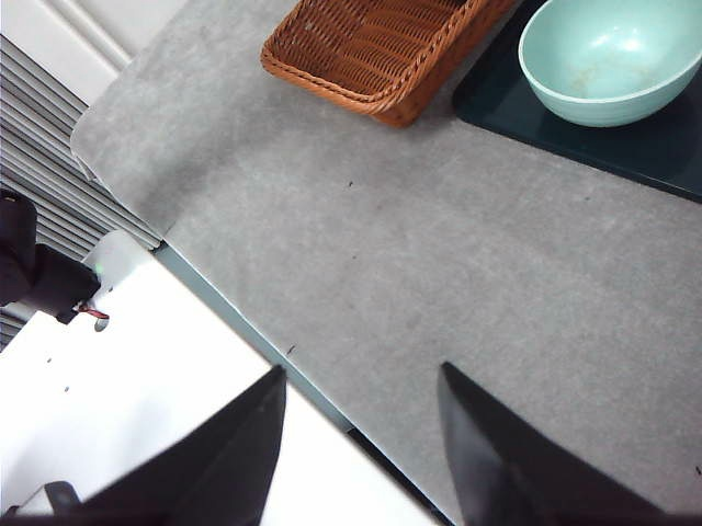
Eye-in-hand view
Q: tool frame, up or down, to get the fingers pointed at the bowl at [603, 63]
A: up
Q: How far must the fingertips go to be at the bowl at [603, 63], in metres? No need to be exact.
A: ~0.36 m
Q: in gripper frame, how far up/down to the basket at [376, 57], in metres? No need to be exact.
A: 0.08 m up
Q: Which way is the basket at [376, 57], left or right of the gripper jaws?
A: right
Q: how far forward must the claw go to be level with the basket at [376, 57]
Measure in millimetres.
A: ~431 mm
